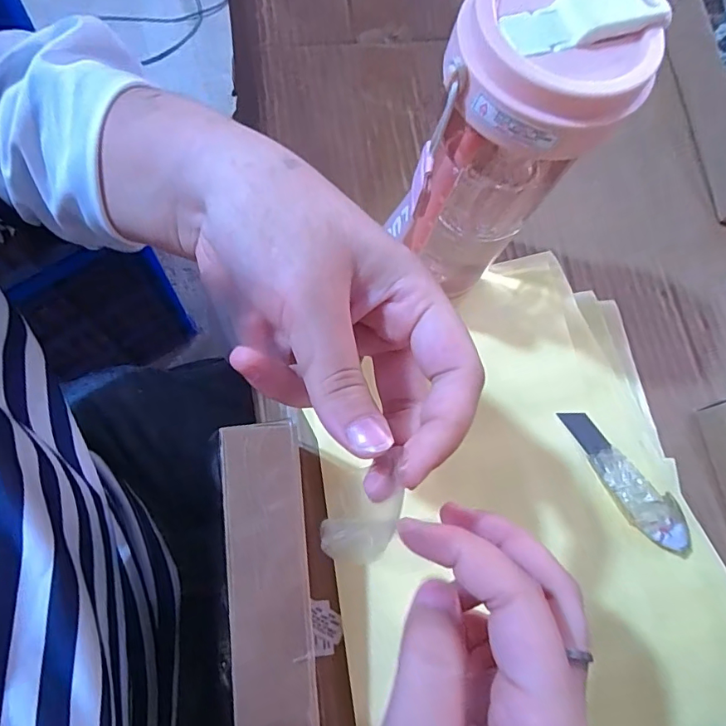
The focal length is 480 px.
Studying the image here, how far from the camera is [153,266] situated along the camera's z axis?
2.857 ft

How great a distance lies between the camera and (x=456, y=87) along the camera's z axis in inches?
8.28

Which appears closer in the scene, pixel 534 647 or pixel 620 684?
pixel 534 647

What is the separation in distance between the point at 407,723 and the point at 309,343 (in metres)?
0.12

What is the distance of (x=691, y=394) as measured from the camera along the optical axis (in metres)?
0.36

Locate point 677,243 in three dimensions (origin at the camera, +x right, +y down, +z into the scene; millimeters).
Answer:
(242, -91, 401)

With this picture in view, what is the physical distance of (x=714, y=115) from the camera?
0.43 metres

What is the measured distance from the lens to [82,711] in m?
0.18

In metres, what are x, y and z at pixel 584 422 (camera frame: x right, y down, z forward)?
(0.148, 0.042, 0.335)

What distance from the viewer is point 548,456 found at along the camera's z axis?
322 mm

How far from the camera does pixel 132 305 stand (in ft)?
2.79

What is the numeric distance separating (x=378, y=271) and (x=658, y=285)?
1.008ft

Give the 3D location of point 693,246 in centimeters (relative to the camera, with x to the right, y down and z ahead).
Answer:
(25.5, -9.0, 40.3)

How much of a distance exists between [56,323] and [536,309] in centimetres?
73.6

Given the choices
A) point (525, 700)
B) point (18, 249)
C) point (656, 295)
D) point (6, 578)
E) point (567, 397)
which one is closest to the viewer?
point (525, 700)

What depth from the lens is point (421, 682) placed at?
0.454 ft

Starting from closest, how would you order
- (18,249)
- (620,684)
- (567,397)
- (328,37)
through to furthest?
1. (620,684)
2. (567,397)
3. (328,37)
4. (18,249)

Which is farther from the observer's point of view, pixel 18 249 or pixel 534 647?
pixel 18 249

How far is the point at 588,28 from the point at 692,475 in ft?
0.93

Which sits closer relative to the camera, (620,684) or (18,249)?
(620,684)

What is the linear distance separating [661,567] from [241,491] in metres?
0.27

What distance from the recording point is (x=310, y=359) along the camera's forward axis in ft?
0.52

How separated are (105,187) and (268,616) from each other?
211mm
